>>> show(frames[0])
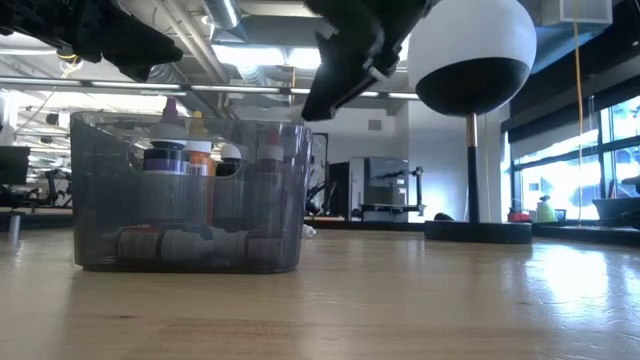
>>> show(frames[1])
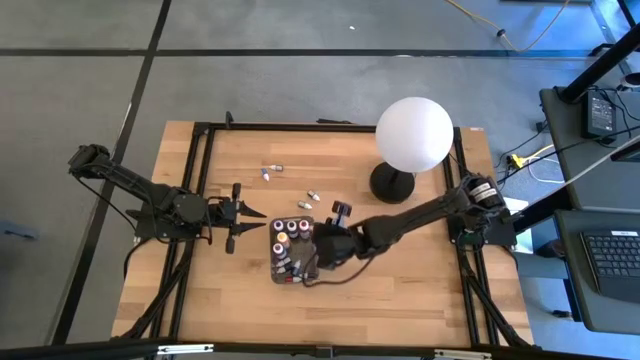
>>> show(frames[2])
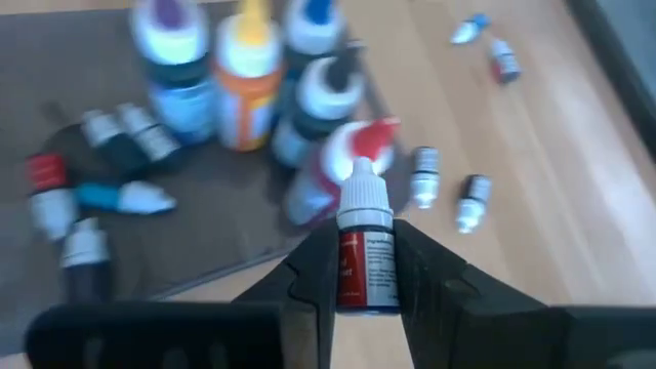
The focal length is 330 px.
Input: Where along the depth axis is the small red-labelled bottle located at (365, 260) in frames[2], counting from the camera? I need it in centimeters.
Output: 9
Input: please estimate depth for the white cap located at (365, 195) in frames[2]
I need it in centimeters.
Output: 10
